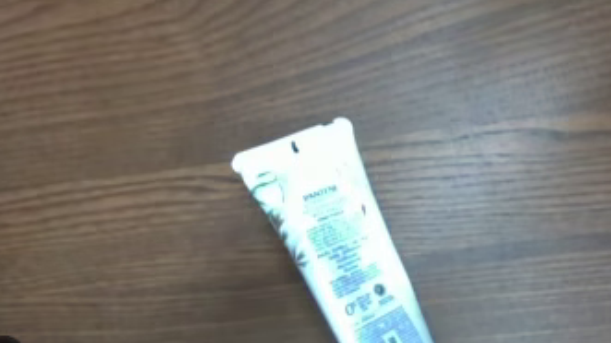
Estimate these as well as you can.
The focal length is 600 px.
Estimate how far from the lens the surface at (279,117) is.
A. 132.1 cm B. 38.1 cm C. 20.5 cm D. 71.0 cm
B
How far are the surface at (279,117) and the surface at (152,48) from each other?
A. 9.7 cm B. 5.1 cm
A
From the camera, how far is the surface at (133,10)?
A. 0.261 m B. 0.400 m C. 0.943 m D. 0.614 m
B
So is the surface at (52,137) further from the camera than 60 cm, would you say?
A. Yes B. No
B
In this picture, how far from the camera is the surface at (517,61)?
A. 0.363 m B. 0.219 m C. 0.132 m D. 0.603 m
A
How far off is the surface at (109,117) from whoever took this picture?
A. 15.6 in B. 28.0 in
A
